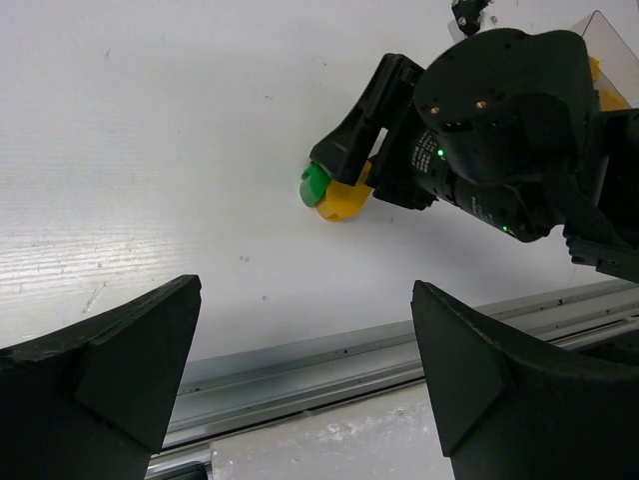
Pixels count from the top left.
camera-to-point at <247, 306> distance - 35.4 cm
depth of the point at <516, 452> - 7.2 cm
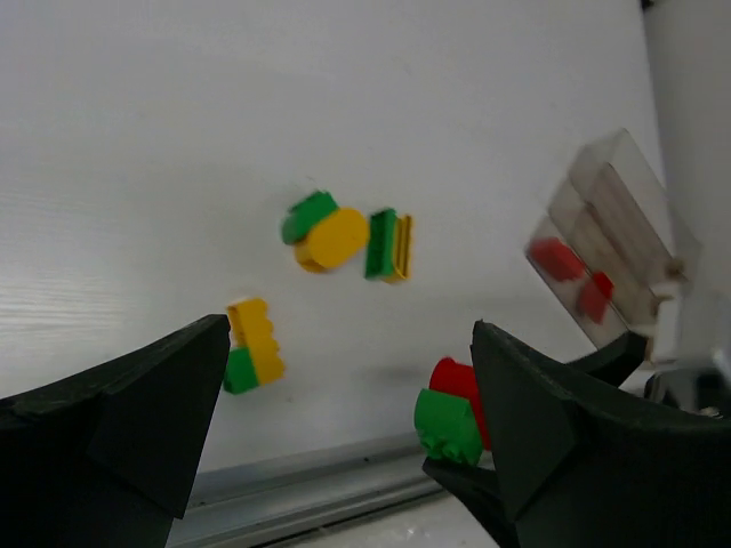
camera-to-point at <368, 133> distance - 44.5 cm
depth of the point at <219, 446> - 33.8 cm
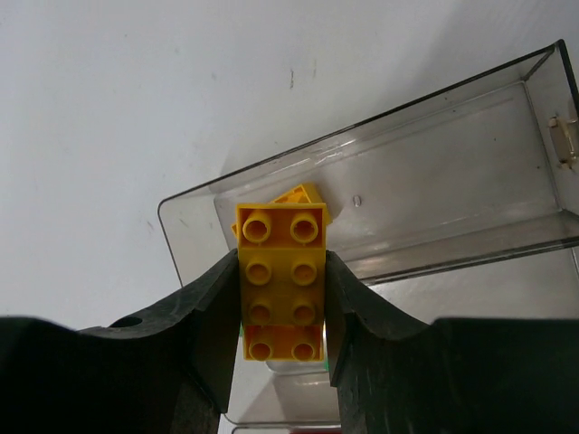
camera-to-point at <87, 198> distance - 34.5 cm
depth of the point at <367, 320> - 7.8 cm
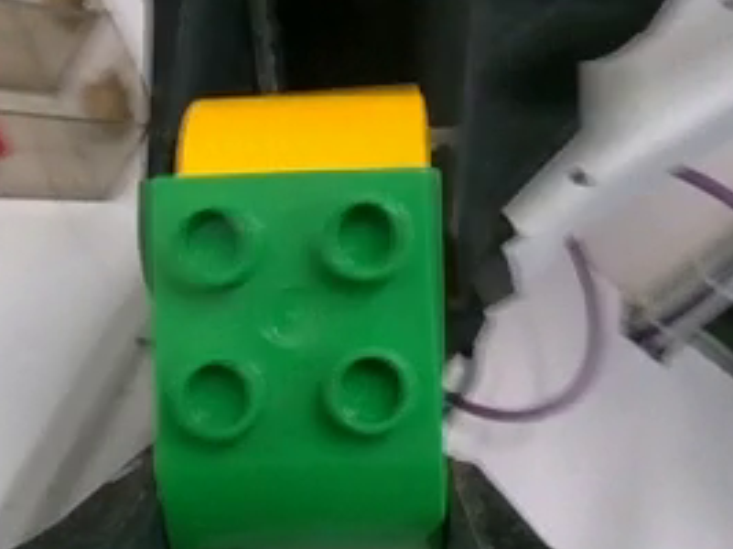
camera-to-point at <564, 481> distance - 68.5 cm
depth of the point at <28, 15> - 60.7 cm
